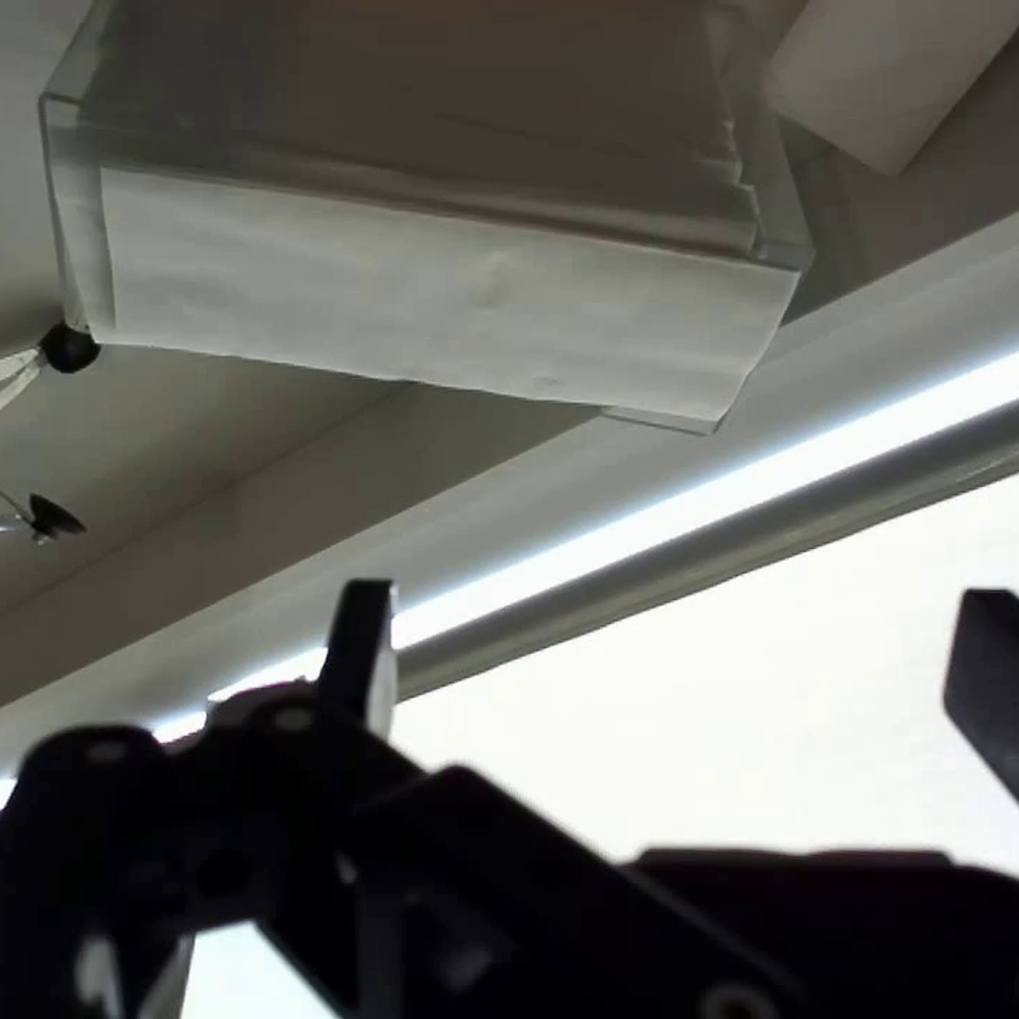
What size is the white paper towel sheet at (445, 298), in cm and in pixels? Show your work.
Physical size ≈ 23.5 cm
Opposite edges: (110, 254), (768, 341)
Size in pixels = √((768 - 110)² + (341 - 254)²) = 664 px
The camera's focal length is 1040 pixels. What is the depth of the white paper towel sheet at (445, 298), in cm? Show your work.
Depth = focal length · physical size / size in pixels = 1040 · 23.5 / 664 = 36.8 cm
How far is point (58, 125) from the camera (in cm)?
32.8
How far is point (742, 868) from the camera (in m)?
0.095
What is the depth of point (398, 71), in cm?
38.2
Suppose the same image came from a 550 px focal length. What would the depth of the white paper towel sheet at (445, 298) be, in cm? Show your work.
Depth = focal length · physical size / size in pixels = 550 · 23.5 / 664 = 19.5 cm
